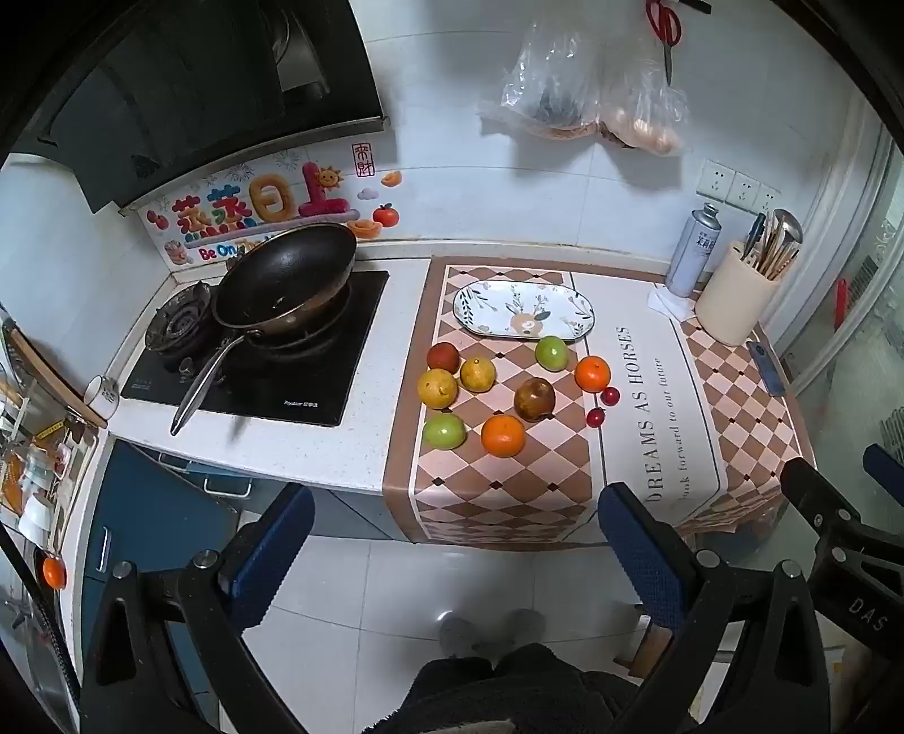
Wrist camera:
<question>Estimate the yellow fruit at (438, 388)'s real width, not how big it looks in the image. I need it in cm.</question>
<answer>A grasp on the yellow fruit at (438, 388) requires a jaw opening of about 6.1 cm.</answer>
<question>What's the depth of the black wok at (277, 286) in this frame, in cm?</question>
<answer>The camera sees the black wok at (277, 286) at a depth of 67.7 cm.</answer>
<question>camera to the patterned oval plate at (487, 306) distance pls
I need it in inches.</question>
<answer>The depth of the patterned oval plate at (487, 306) is 27.1 in.</answer>
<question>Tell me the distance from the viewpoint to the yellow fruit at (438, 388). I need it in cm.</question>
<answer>Looking through the camera, the yellow fruit at (438, 388) is about 53.0 cm away.</answer>
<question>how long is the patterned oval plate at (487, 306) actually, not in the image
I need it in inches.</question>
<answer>In the real world, the longest dimension of the patterned oval plate at (487, 306) is about 11.1 in.</answer>
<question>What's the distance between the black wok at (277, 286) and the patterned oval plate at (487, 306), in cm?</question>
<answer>The direct distance between the black wok at (277, 286) and the patterned oval plate at (487, 306) works out to 46.3 cm.</answer>
